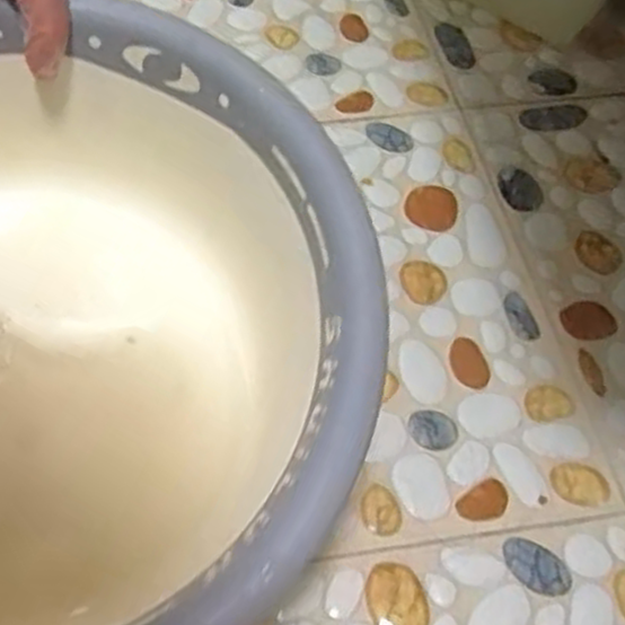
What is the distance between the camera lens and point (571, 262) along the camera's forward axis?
55.5 centimetres

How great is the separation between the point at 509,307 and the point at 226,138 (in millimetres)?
211

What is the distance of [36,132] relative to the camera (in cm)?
46.8

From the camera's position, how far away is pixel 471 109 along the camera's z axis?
61.5 centimetres

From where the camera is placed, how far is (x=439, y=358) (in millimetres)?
510

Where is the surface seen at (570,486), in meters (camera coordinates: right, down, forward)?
(0.138, 0.092, 0.479)

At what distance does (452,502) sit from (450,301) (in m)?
0.126

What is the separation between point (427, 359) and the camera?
508 millimetres

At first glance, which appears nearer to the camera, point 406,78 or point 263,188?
point 263,188

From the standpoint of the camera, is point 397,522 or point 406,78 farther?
point 406,78

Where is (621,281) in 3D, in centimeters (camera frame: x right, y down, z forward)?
(19.5, -2.2, 55.0)

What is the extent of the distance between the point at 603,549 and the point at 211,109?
1.020ft

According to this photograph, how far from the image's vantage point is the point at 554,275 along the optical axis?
0.547 m

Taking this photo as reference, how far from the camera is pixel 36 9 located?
15.89 inches

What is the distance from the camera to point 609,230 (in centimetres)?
57.3

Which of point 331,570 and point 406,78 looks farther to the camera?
point 406,78

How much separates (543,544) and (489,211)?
21.8 cm

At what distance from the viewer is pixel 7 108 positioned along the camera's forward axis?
1.516ft

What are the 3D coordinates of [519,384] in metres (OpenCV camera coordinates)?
(0.119, 0.040, 0.506)

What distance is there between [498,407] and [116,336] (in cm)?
22.3

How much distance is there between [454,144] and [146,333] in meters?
0.266
